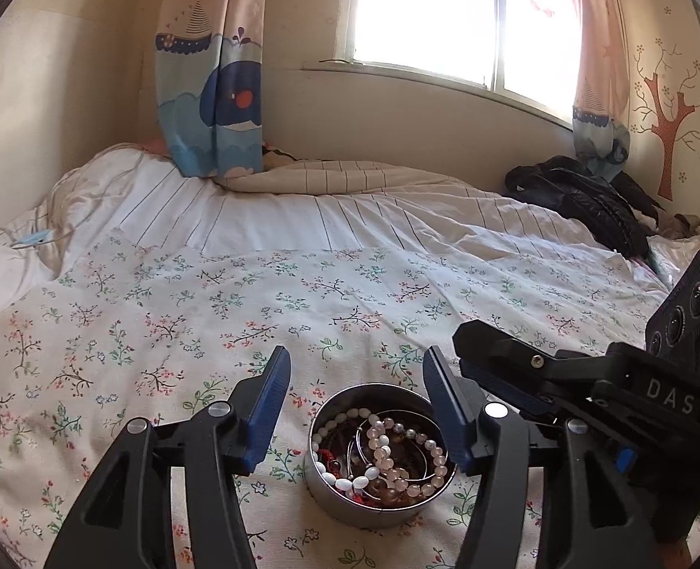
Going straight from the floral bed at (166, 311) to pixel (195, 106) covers sixty-four centimetres.
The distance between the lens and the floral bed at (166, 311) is thirty-one centimetres.
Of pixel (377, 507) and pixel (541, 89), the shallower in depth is pixel (377, 507).
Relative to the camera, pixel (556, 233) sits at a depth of sixty-five centimetres.
